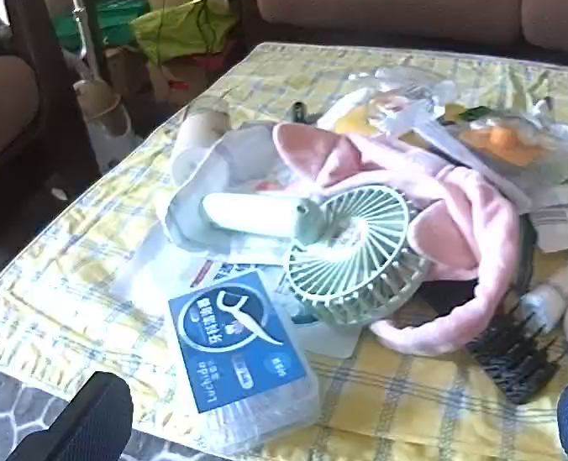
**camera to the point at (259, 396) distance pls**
9 inches

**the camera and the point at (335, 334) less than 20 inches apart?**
Yes

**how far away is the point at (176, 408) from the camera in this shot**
10 inches

